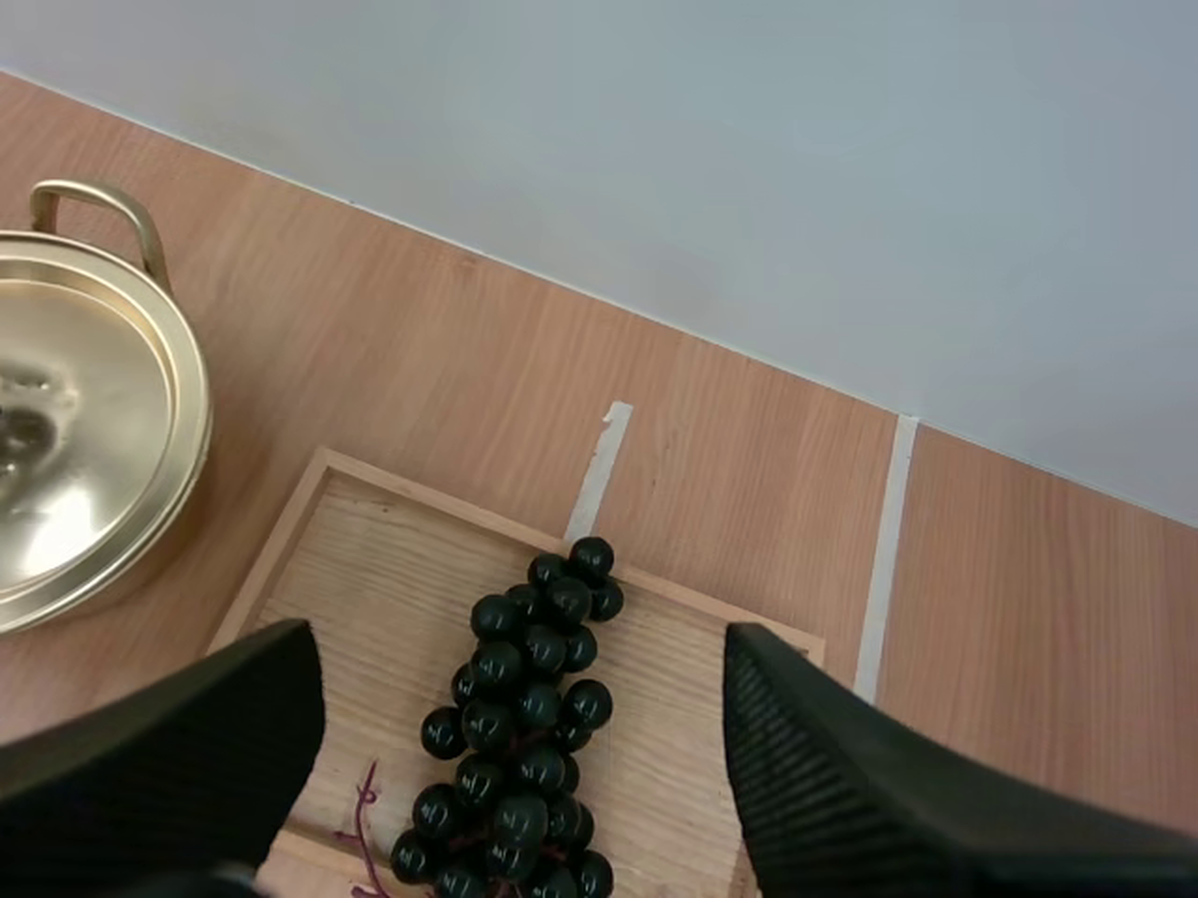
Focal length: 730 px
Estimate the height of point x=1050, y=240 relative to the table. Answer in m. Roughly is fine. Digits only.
0.15
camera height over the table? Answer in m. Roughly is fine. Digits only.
0.36
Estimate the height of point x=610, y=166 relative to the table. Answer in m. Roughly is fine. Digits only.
0.10
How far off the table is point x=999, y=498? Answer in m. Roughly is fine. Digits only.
0.00
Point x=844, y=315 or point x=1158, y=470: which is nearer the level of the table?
point x=1158, y=470
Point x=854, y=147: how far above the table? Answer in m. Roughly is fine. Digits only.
0.16
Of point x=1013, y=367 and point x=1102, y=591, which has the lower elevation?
point x=1102, y=591
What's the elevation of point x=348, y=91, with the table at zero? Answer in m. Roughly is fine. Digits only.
0.09
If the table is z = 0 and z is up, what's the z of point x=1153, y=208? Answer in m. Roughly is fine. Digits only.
0.18
